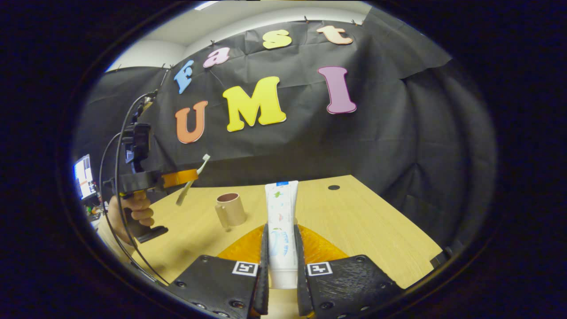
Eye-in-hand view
What's the z-distance of pixel [365, 91] from the camera in mm?

555

How far back from the lens is pixel [342, 130] in mm?

640

Find the real distance, not the image one, between pixel [329, 178] and pixel [342, 130]. Measure in mm.

286

